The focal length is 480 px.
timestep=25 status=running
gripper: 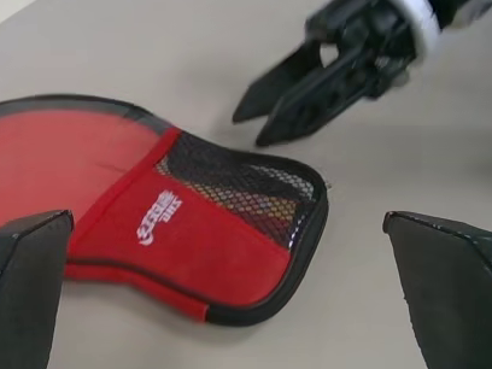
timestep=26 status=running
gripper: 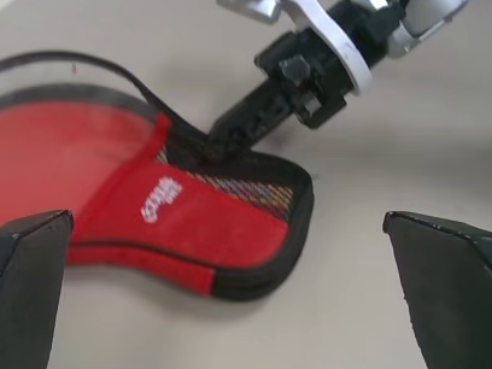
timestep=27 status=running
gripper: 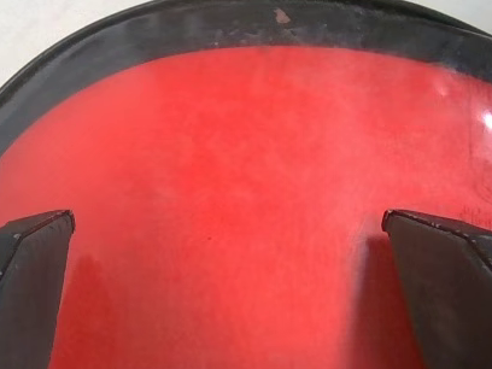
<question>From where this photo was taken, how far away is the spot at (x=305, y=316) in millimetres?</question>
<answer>approximately 102 millimetres</answer>
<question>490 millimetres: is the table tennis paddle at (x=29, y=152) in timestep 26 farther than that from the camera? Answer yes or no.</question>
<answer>no</answer>
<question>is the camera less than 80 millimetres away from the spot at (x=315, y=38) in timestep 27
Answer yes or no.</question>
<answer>no</answer>
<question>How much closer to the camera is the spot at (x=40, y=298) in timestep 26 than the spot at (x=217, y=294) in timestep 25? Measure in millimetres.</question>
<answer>164 millimetres</answer>
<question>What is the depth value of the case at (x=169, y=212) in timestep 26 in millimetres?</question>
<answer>approximately 287 millimetres</answer>
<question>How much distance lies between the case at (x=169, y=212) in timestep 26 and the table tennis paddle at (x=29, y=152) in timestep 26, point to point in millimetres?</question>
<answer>approximately 126 millimetres</answer>
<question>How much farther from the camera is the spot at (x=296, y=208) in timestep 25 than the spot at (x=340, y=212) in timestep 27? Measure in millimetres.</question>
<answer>178 millimetres</answer>
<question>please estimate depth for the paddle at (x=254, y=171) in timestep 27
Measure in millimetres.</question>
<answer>approximately 127 millimetres</answer>
